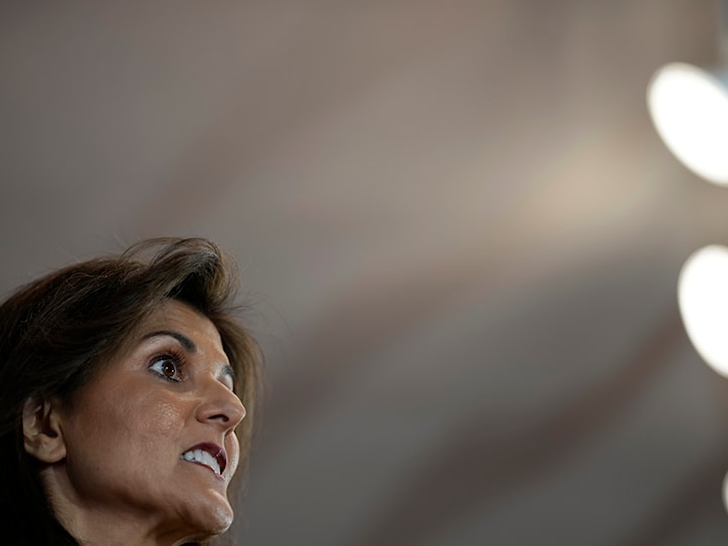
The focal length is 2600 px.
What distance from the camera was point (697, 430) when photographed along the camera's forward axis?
6.56m

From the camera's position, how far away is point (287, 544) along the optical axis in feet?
23.1

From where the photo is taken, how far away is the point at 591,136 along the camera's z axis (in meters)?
5.27

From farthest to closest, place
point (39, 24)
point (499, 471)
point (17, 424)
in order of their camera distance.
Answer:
1. point (499, 471)
2. point (39, 24)
3. point (17, 424)

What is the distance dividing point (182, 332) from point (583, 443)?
3.63m

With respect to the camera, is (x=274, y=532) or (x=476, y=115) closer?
(x=476, y=115)

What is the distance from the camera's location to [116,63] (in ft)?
15.9

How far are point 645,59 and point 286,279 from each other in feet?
3.48

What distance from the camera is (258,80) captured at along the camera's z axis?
4.93m

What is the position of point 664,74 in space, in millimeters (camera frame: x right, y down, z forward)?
(495, -327, 4281)

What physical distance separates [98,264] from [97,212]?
7.13ft

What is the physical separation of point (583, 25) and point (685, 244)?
95 cm

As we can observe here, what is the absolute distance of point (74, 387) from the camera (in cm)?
296

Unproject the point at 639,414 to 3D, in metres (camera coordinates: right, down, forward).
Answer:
(0.69, 0.35, 6.49)

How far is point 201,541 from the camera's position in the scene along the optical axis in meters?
3.17

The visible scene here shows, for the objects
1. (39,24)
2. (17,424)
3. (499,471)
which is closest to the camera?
(17,424)

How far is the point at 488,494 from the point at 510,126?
1.89 meters

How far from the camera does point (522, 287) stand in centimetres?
587

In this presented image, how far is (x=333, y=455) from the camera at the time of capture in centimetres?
655

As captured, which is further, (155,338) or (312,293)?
(312,293)

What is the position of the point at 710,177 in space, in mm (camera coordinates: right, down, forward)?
(579, -160, 4337)

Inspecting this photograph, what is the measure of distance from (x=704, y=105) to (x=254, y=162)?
1.18 metres

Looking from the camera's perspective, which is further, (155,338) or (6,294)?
(6,294)
